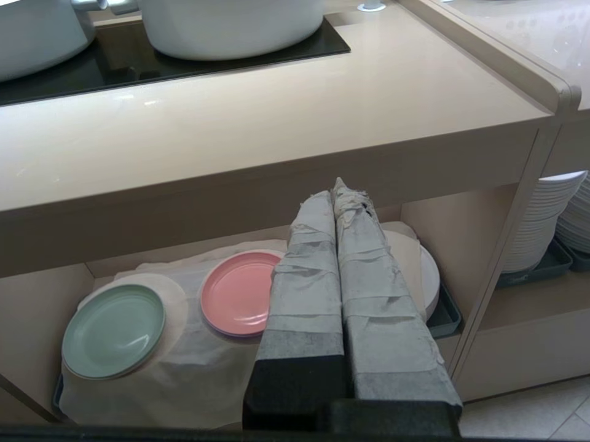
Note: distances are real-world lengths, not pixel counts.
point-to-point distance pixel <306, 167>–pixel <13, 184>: 321 mm
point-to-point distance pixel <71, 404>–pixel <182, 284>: 290 mm
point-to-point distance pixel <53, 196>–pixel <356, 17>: 626 mm
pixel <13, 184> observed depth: 433 mm
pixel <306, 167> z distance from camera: 429 mm
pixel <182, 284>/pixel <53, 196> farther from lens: Pixel <182, 284>
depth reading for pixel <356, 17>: 759 mm
